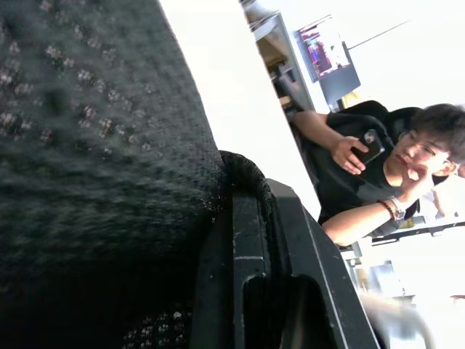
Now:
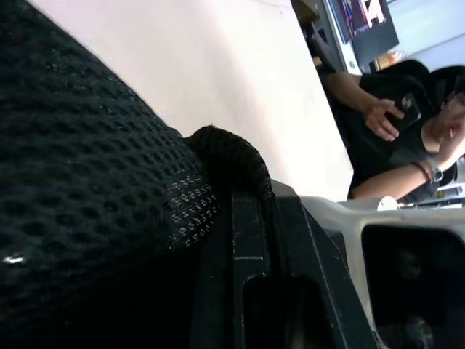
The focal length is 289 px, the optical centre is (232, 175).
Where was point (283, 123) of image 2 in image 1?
hidden
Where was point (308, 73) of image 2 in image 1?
[274, 114]
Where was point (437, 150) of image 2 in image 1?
[399, 185]
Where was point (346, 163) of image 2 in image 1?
[314, 200]
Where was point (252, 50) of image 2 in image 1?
[215, 94]
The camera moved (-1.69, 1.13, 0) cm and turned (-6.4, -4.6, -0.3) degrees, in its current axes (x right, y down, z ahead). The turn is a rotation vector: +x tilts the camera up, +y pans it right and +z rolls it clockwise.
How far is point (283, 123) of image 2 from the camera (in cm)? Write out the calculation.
In image 1: hidden, so can't triangulate
Depth ≈ 38.3 cm
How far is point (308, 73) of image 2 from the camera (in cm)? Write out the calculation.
In image 1: (274, 114)
Lens distortion: small
Corrected for the turn = (274, 114) rotated by (6.4, 4.6, 0.3) degrees = (300, 78)
Parallax in x = 300 − 308 = -8 px, too small to triangulate
Depth ≈ 56.0 cm
